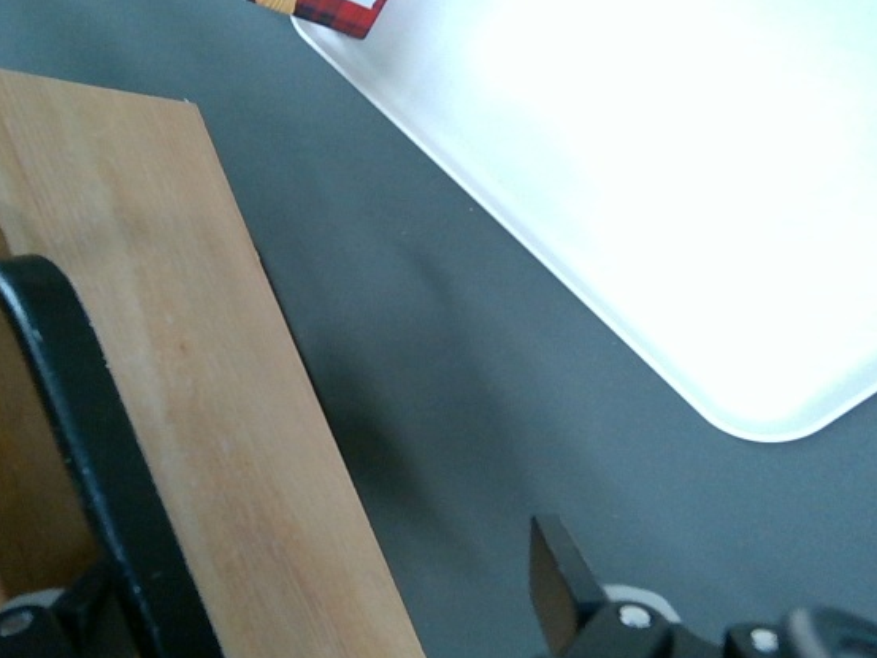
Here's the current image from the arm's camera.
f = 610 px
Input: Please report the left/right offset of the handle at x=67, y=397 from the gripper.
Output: Maybe 0.048 metres to the left.
